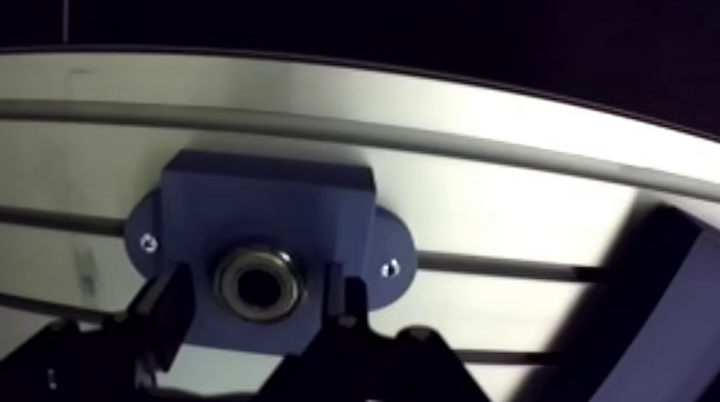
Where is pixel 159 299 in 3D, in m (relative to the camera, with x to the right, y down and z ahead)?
(-0.059, 0.029, 0.141)

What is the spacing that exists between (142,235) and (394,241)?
0.330ft

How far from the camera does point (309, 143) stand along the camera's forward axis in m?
0.191

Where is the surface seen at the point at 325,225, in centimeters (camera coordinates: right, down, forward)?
(-1.2, 0.8, 17.7)

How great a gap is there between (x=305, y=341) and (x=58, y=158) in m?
0.128

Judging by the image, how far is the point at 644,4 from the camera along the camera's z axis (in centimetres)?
17.2

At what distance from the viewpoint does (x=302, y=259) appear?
181 mm

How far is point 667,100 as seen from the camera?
0.189 meters

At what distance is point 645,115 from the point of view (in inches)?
7.55

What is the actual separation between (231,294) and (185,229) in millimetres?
29

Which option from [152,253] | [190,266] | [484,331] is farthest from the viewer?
[484,331]

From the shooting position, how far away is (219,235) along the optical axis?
177 millimetres

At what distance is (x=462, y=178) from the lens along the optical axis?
198mm

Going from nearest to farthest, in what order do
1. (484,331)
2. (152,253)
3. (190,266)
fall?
1. (190,266)
2. (152,253)
3. (484,331)

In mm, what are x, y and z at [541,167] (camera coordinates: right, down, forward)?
(75, -14, 202)

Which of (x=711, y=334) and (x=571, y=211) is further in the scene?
(x=711, y=334)

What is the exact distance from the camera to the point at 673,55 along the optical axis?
7.11 inches

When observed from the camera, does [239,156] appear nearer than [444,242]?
Yes

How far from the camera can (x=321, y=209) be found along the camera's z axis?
0.573ft

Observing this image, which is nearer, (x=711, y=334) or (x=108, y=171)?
(x=108, y=171)

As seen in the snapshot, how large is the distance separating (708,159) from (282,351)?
0.686ft

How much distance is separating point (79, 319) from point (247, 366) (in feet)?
0.288

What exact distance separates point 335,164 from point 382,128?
2.3cm
